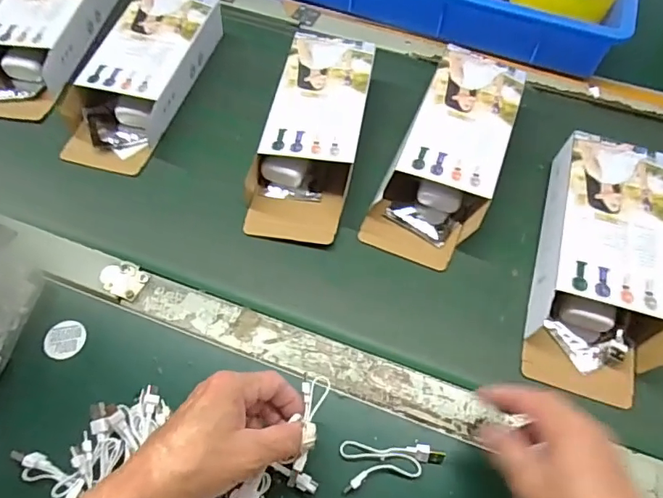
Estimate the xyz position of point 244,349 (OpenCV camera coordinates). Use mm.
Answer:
(-77, 89, 440)

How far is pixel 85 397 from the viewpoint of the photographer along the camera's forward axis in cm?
42.3

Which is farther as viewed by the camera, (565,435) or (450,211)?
(450,211)

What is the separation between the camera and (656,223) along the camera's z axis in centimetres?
45.3

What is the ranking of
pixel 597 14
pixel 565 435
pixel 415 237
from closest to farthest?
pixel 565 435 < pixel 415 237 < pixel 597 14

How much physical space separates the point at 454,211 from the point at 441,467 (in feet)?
0.829

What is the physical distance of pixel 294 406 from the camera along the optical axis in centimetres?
35.4

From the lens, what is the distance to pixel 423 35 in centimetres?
65.8

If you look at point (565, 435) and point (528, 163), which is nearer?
point (565, 435)

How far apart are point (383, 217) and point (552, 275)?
0.172 meters

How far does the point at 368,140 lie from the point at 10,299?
0.385 metres

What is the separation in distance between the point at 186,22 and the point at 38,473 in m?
0.488

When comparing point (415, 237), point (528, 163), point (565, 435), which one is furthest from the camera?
point (528, 163)

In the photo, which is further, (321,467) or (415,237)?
(415,237)

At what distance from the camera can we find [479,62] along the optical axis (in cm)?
55.9

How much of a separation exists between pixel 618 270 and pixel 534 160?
0.182m

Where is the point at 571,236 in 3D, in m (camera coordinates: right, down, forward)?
(0.218, -0.011, 0.449)

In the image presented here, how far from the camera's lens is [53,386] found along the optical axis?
42.1cm

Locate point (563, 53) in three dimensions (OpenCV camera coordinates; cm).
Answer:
(28.2, -23.7, 60.1)

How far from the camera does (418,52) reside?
65.0 centimetres

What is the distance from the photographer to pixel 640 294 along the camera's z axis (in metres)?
0.419

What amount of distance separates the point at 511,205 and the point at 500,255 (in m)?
0.067

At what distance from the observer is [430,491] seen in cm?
37.7
